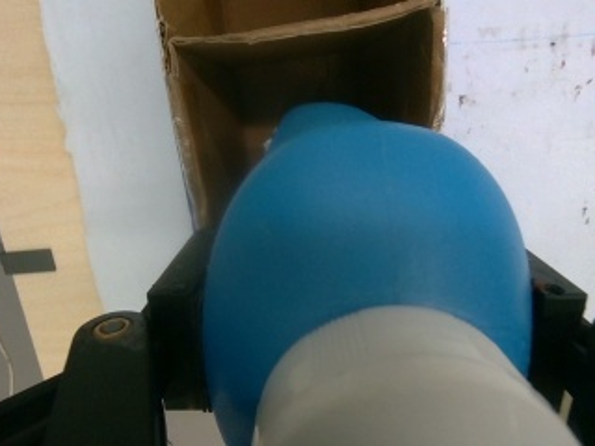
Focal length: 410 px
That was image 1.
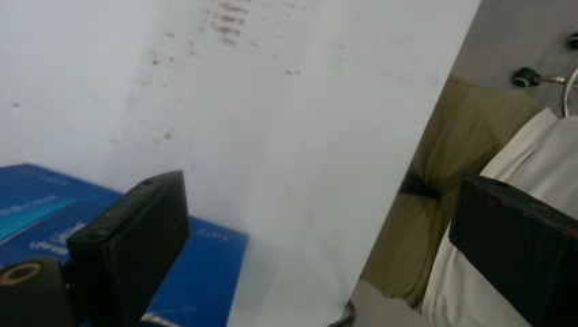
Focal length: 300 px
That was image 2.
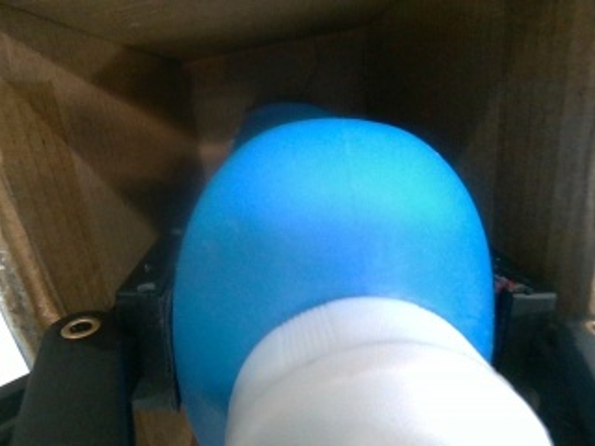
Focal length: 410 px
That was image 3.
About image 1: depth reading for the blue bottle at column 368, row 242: 69mm
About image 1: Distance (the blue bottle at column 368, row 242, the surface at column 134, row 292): 328mm
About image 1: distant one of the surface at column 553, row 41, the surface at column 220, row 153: the surface at column 553, row 41
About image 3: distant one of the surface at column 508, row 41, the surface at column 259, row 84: the surface at column 259, row 84
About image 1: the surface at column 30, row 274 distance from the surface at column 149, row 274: 113mm
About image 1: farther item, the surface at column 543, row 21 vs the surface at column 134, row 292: the surface at column 134, row 292
